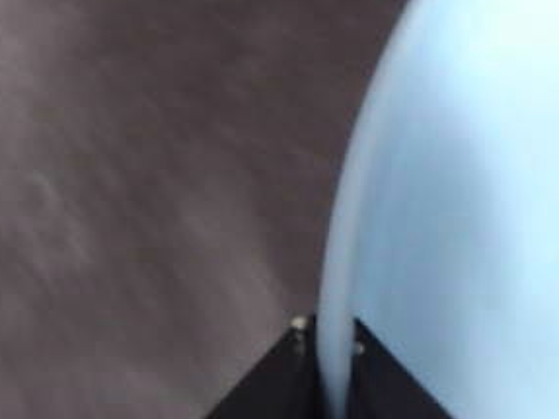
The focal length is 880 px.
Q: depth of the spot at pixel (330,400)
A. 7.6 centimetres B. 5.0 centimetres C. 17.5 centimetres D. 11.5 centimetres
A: D
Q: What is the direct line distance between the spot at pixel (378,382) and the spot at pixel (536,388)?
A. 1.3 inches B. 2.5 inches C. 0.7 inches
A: B
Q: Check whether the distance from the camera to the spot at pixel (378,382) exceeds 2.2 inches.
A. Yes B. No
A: A
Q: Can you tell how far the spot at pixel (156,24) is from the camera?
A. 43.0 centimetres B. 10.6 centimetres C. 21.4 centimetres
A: C
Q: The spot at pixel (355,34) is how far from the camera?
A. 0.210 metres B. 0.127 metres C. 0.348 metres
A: A
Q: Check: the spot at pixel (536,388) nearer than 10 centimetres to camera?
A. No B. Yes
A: A
